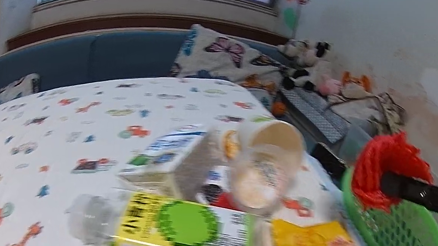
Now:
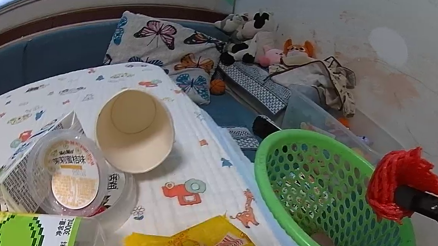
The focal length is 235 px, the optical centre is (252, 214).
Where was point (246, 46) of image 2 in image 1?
[307, 73]
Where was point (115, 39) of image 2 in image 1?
[185, 50]
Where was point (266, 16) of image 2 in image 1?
[326, 45]
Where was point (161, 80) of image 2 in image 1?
[254, 104]
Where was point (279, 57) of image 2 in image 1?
[337, 87]
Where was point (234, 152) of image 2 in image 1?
[326, 179]
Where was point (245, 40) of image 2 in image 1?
[306, 67]
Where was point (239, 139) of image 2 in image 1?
hidden
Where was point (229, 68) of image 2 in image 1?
[290, 93]
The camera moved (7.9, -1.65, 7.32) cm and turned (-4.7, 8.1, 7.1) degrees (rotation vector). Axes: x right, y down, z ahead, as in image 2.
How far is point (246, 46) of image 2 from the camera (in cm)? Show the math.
Match in image 1: (307, 73)
Lens distortion: too large to triangulate
Estimated depth ≈ 102.0 cm
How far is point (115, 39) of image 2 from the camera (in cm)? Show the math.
Match in image 1: (185, 50)
Lens distortion: too large to triangulate
Estimated depth ≈ 70.9 cm
